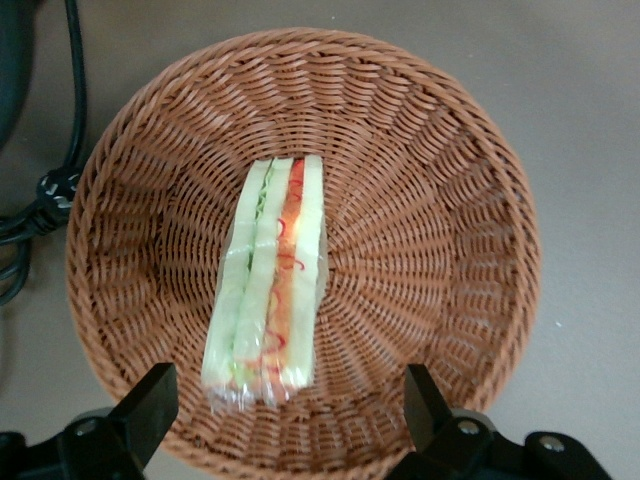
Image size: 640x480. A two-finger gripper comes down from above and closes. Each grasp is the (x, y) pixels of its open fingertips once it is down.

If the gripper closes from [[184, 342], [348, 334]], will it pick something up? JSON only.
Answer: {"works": true}

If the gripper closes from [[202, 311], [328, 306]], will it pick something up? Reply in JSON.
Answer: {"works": true}

